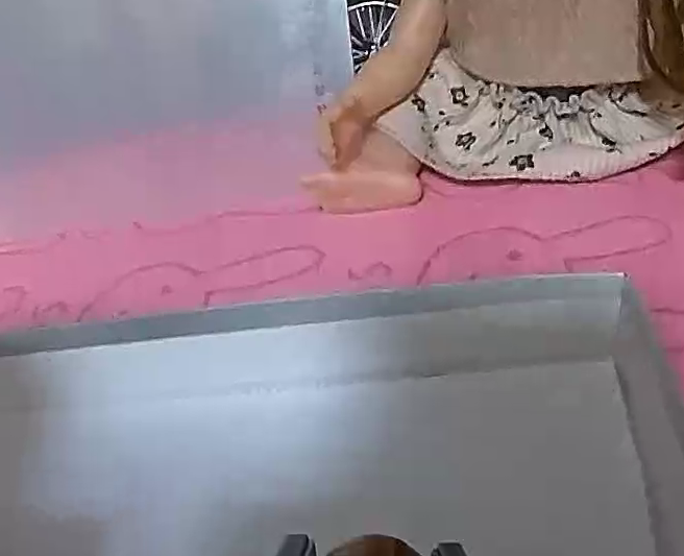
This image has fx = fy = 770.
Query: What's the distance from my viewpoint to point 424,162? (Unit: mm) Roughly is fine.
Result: around 343 mm
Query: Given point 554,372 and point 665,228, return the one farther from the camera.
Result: point 665,228
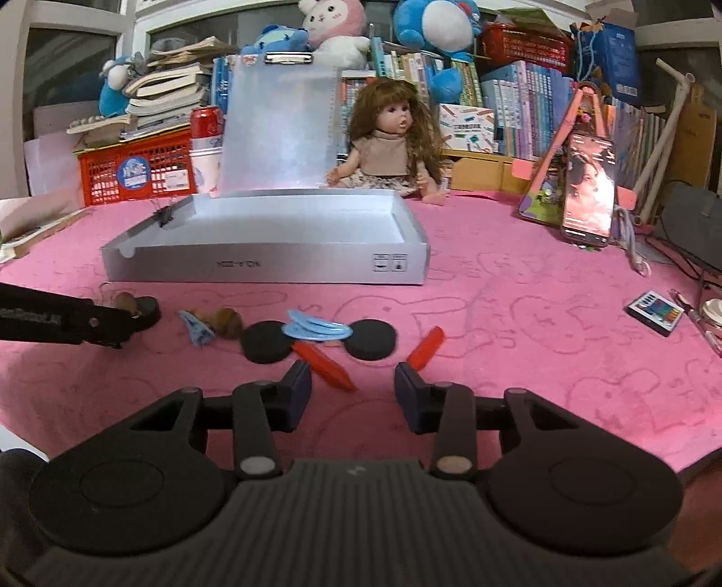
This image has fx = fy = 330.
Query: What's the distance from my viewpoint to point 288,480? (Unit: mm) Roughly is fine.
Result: around 52 mm
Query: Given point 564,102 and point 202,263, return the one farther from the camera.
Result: point 564,102
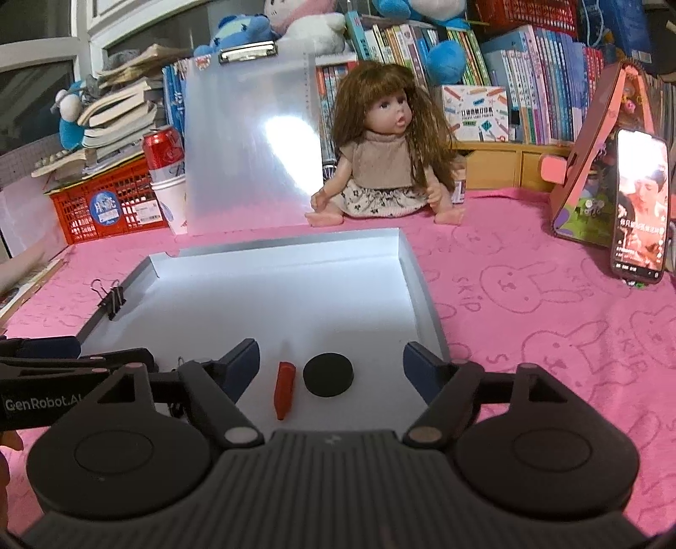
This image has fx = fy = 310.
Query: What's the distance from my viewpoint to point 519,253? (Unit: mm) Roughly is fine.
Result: around 316 mm
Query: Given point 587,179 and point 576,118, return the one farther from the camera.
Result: point 576,118
